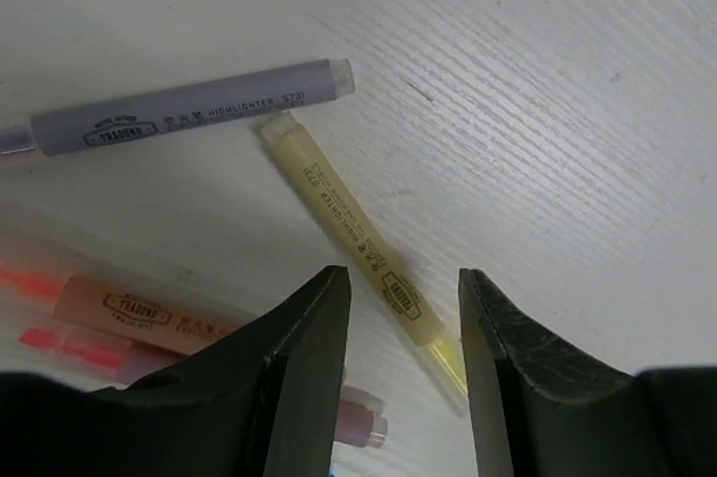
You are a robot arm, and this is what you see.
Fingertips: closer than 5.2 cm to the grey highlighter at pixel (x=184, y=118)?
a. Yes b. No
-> b
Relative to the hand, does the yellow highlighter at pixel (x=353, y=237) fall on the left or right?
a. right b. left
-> b
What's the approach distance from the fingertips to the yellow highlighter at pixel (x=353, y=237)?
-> 14 mm
